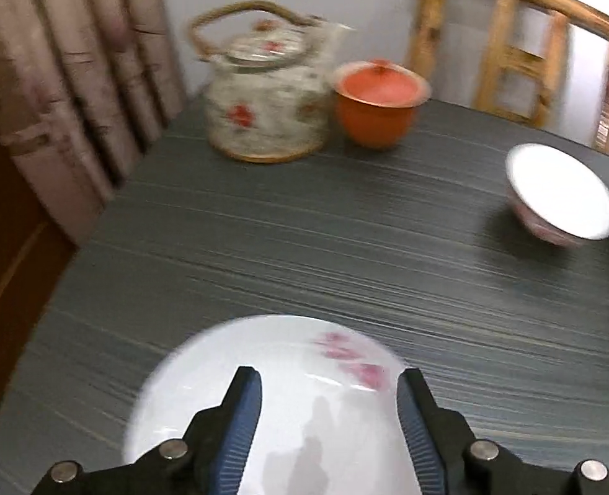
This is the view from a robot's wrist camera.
The depth of pixel 355,307 is 0.27m.
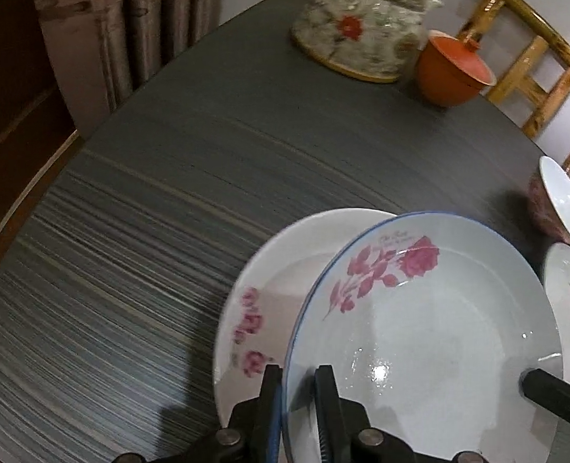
The depth of pixel 118,39 is 0.50m.
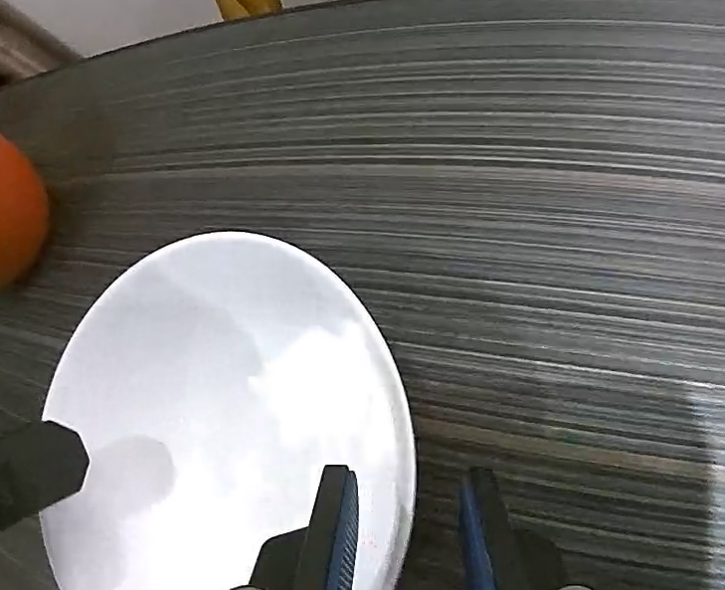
The depth of pixel 187,458 is 0.17m.
